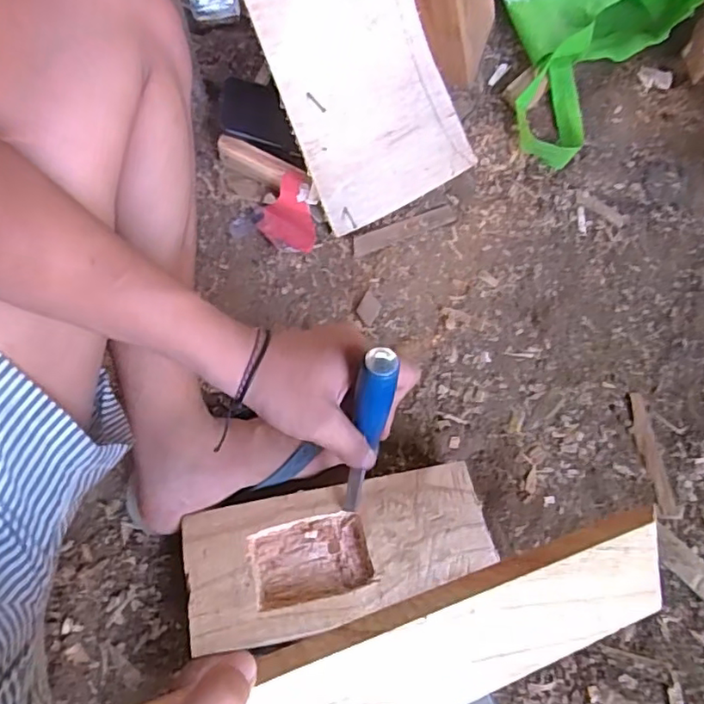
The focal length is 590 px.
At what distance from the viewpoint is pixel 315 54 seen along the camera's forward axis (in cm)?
50.5

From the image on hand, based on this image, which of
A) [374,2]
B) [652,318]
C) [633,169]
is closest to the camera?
[374,2]

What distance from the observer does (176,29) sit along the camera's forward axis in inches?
16.15

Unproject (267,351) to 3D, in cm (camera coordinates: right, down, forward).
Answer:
(-5.2, 0.0, 36.3)

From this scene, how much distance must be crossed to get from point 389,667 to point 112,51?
395 mm

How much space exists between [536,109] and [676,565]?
575mm

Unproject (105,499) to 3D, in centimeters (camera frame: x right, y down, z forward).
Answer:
(-23.9, 14.3, 56.9)

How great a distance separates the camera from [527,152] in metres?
0.76

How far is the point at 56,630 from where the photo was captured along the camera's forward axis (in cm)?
50.1

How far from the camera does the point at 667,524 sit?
59.0 centimetres

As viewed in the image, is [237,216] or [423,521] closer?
[423,521]

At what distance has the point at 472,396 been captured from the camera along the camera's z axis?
63.7 cm

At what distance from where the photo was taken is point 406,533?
1.712 ft

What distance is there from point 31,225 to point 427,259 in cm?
46.3

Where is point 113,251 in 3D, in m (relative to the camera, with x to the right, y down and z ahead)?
(-0.133, -0.056, 0.327)

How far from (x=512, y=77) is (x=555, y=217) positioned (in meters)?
0.23

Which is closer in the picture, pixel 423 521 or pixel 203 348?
pixel 203 348

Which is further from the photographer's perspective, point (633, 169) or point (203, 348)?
point (633, 169)

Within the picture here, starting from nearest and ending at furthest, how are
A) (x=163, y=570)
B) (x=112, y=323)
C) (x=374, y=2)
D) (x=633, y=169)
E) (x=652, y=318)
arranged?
(x=112, y=323)
(x=374, y=2)
(x=163, y=570)
(x=652, y=318)
(x=633, y=169)

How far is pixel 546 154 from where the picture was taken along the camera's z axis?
74.7 cm

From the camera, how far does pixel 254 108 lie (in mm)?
691

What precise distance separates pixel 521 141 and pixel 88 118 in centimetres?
56.7

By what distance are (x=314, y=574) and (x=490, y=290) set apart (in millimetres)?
368
